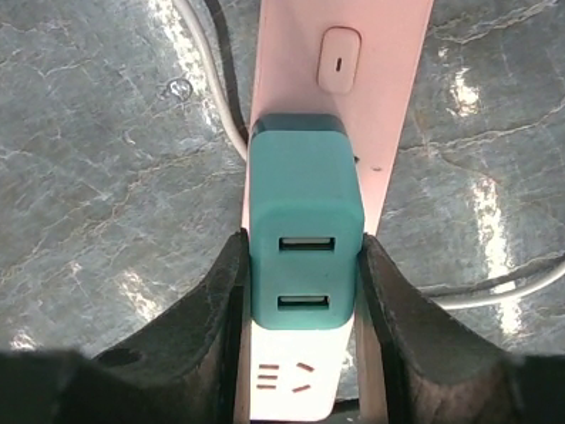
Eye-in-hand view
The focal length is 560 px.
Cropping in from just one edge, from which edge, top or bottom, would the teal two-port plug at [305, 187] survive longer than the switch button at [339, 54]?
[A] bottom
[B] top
[B]

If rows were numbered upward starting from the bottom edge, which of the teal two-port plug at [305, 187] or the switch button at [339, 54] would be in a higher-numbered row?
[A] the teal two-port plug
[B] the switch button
[B]

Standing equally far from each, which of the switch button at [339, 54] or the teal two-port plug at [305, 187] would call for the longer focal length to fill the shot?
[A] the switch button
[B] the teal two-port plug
[A]

